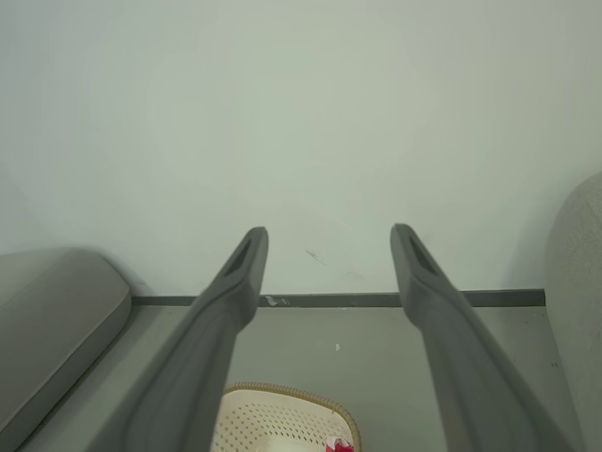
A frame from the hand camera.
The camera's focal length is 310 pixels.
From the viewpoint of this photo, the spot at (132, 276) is 1.094 meters away.
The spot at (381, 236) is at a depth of 0.602 meters.
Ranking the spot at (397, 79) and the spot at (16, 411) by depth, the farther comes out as the spot at (16, 411).
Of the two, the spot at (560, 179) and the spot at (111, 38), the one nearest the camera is the spot at (560, 179).
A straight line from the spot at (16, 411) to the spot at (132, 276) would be 0.456 meters long.
